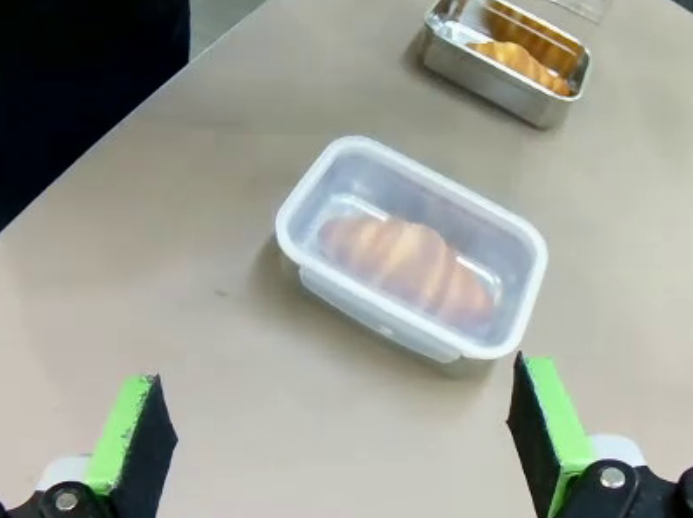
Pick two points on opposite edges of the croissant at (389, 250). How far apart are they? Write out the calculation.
Physical span ≈ 14.1 cm
Edge pixels: (331, 220), (492, 304)
Apparent span = √((492 - 331)² + (304 - 220)²) = 182 px
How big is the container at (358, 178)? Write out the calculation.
Physical span ≈ 19.3 cm
Edge pixels: (293, 192), (527, 317)
Apparent span = √((527 - 293)² + (317 - 192)²) = 265 px
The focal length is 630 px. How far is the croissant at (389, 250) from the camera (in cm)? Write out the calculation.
Distance = focal length · physical span / apparent span = 630 · 14.1 / 182 = 48.8 cm
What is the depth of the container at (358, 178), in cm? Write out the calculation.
Distance = focal length · physical span / apparent span = 630 · 19.3 / 265 = 45.9 cm
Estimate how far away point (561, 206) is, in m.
0.583
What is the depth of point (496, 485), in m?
0.404
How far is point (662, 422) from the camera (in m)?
0.457
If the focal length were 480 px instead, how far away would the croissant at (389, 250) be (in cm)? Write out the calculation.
Distance = focal length · physical span / apparent span = 480 · 14.1 / 182 = 37.2 cm
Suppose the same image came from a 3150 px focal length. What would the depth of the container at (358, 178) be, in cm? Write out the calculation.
Distance = focal length · physical span / apparent span = 3150 · 19.3 / 265 = 229.4 cm
